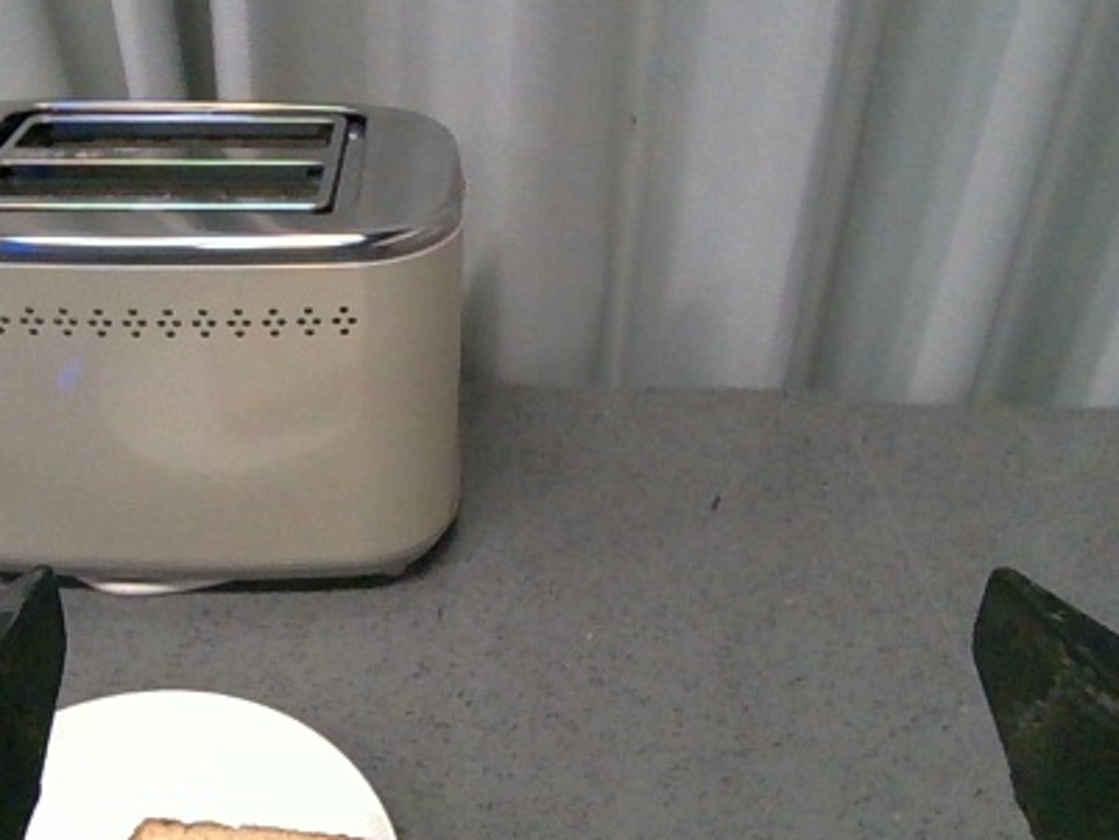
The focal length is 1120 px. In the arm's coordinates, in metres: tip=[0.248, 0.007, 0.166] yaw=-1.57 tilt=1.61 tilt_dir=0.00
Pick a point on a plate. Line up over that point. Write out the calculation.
Plate: pixel (135, 754)
Going straight down, the gripper lands: below the picture
Error right in the picture ~ -0.120 m
Error up in the picture ~ 0.225 m
Picture right, in the arm's axes = (cos(yaw), sin(yaw)) = (cos(-1.57), sin(-1.57)) = (0.001, -1.000)
Picture up, in the arm's axes = (-sin(yaw), cos(yaw)) = (1.000, 0.001)
Move = error right * picture right + error up * picture up = -0.120 * (0.001, -1.000) + 0.225 * (1.000, 0.001) = (0.225, 0.120) m
Goal = tip + move = (0.248, 0.007) + (0.225, 0.120) = (0.473, 0.127) m
Length of the move = sqrt(0.225**2 + 0.120**2) = 0.255 m
Lined up already (within 0.02 m)? 0.255 >= 0.02, so no
